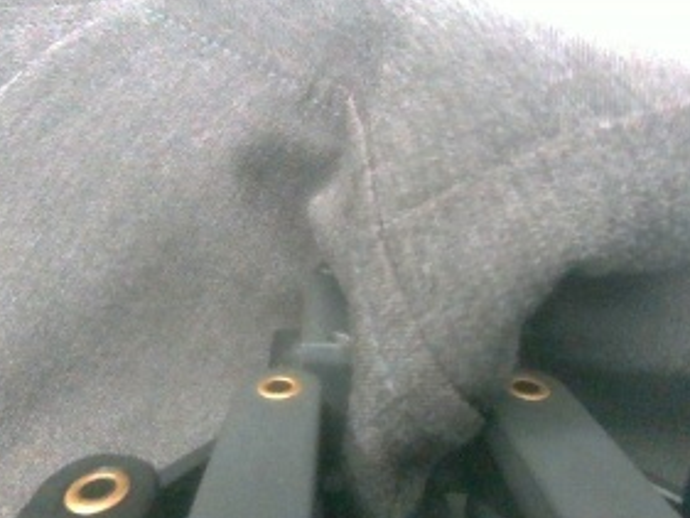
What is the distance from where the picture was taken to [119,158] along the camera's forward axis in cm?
12.0

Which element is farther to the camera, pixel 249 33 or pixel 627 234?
pixel 249 33

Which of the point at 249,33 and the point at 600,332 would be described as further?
the point at 249,33

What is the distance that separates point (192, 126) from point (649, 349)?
10.1 cm

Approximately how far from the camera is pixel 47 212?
12.1 cm

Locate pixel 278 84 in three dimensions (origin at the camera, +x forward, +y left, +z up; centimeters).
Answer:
(11.7, 1.5, 3.8)

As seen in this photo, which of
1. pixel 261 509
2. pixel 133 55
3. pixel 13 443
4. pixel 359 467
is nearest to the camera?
pixel 261 509

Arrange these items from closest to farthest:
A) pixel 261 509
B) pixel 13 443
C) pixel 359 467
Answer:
pixel 261 509, pixel 359 467, pixel 13 443

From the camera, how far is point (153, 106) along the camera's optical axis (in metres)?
0.125

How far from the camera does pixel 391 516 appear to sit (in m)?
0.074

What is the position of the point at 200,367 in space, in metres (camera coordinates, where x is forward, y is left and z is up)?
(0.110, 0.030, -0.023)

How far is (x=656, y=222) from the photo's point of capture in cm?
6.7

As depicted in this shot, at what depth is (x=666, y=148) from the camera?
69mm

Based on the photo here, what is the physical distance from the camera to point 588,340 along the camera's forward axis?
0.292ft

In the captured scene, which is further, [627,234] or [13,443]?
[13,443]

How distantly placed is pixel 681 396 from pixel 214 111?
106 millimetres

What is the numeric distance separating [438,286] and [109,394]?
3.03 inches

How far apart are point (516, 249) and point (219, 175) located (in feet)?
0.227

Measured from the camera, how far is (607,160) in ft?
0.226

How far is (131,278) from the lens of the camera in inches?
4.45

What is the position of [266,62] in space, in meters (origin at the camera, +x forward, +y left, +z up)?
(0.120, 0.018, 0.044)

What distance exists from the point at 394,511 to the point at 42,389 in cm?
7.9

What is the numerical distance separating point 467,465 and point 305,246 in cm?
5.1
